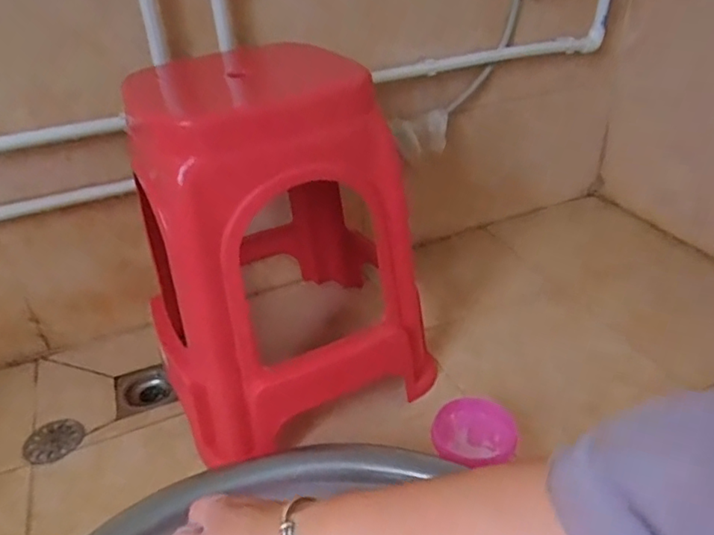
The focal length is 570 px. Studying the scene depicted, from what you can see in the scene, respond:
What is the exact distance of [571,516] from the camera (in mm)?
255

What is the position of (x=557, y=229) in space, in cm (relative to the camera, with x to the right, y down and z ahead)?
(45.5, -8.6, 130.5)

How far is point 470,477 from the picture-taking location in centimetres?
30.3

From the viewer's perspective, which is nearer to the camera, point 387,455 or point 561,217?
point 387,455

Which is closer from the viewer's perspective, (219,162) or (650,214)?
(219,162)

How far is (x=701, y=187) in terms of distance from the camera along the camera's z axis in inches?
43.62

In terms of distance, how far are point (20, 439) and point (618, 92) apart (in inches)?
48.27

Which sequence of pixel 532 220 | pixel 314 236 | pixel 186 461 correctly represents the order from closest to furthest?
pixel 186 461 → pixel 314 236 → pixel 532 220

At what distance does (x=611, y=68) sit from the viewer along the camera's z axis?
111.9 centimetres

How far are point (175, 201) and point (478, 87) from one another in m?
0.737

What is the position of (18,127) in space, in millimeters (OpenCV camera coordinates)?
(-497, -205, 843)

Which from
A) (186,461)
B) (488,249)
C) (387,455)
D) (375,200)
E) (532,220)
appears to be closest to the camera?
(387,455)

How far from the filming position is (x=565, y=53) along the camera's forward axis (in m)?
1.161

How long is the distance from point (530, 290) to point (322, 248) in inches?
15.76

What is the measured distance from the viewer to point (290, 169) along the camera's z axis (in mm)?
639

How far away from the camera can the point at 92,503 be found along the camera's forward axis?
0.741 meters

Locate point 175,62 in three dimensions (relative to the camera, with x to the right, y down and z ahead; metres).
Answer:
(-0.257, -0.290, 0.814)

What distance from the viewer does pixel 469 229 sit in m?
1.279

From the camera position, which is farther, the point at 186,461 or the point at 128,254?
the point at 128,254

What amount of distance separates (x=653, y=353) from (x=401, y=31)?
0.722 meters

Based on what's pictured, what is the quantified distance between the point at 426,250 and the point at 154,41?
2.207 feet

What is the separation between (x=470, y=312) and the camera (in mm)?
1016

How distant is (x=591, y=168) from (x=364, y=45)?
597 mm
